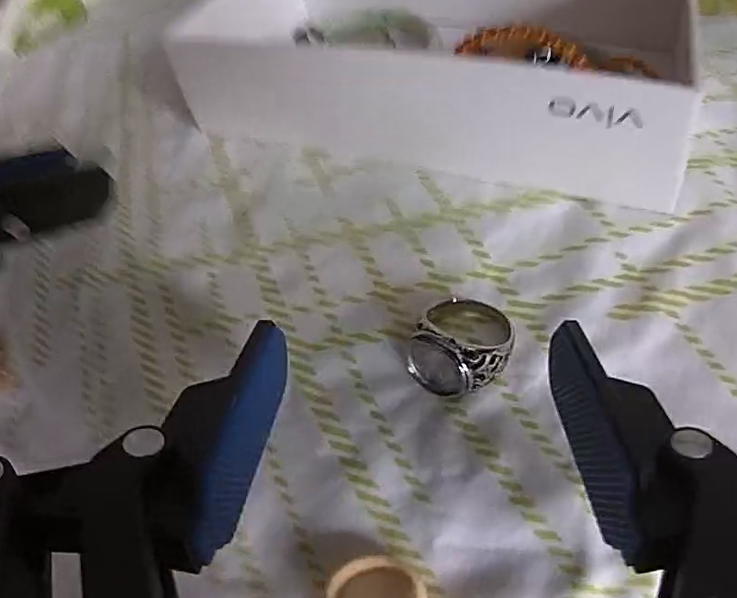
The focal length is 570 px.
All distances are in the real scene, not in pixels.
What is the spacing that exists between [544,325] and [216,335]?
94 mm

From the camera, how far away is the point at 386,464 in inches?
5.25

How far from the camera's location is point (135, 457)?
79mm

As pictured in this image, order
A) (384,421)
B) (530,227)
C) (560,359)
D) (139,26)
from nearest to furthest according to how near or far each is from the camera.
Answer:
(560,359) < (384,421) < (530,227) < (139,26)

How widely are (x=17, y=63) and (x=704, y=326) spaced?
0.409 m

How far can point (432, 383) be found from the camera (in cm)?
14.0

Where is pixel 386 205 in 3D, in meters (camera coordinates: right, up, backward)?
(0.006, 0.030, -0.179)

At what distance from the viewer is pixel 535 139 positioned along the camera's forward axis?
153 millimetres

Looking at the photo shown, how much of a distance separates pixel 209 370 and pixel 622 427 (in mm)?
115

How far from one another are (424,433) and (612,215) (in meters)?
0.086

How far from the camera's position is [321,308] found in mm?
162

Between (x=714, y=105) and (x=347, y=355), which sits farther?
(x=714, y=105)

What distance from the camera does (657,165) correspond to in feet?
0.463

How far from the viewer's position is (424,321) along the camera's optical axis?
0.143 metres

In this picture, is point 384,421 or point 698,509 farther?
point 384,421

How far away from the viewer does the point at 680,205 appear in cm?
15.5

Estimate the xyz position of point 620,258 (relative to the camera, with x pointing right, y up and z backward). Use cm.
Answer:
(7.2, 1.0, -15.1)

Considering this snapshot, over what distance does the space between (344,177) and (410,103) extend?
0.039 meters

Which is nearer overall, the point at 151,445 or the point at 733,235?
the point at 151,445

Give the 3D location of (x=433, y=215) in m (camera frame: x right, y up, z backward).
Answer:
(0.020, 0.026, -0.173)

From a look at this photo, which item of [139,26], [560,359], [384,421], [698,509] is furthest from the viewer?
[139,26]

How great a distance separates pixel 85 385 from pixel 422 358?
10.8cm

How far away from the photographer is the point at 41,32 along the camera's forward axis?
320 mm
